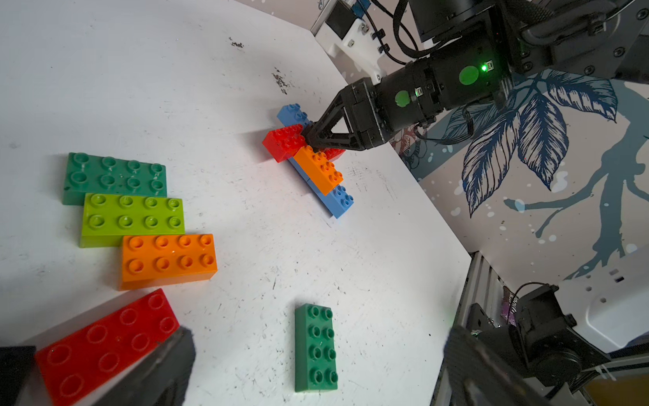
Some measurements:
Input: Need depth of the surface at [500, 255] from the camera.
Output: about 662 mm
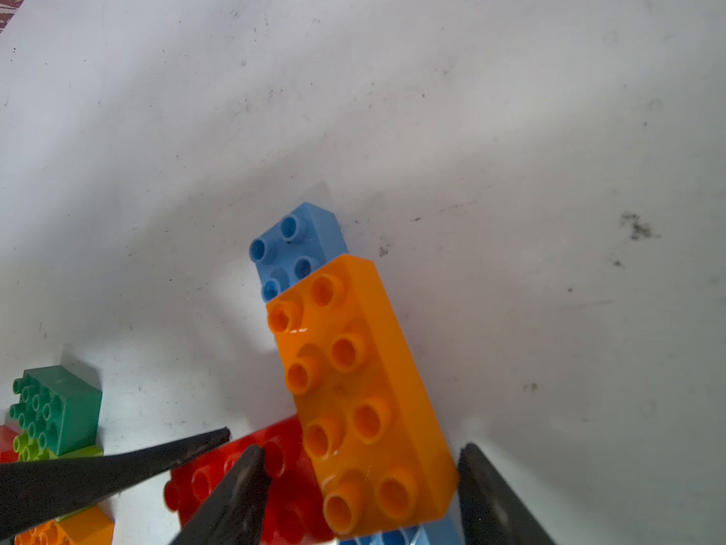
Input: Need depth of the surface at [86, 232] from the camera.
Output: about 235 mm
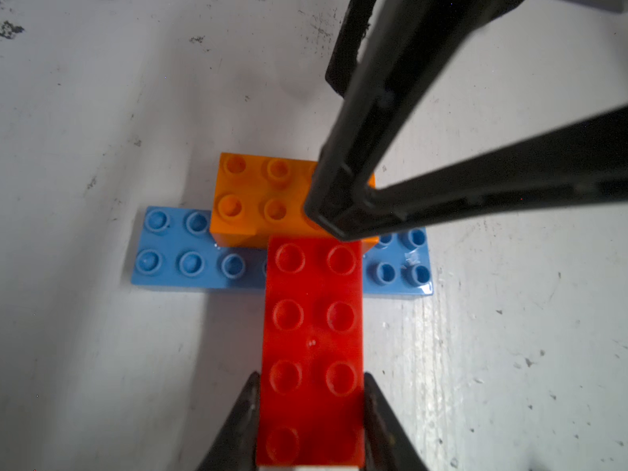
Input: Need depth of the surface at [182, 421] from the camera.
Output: about 110 mm
